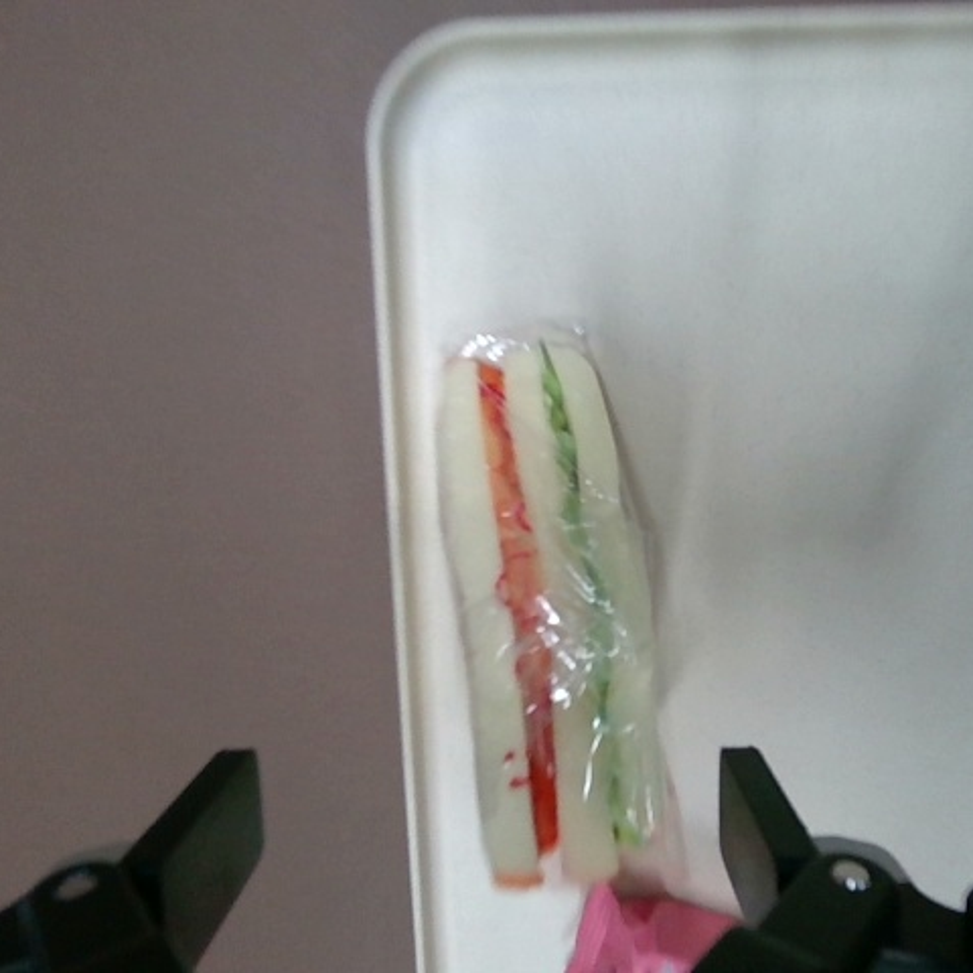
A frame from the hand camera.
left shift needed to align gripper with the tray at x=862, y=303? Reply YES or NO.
NO
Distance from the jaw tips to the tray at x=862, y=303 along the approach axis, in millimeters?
Roughly 100mm.
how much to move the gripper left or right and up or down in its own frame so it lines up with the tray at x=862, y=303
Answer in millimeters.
You'd move 107mm to the right and 99mm up.
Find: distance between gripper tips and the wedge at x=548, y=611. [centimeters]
The fingertips are 8.8cm from the wedge at x=548, y=611.
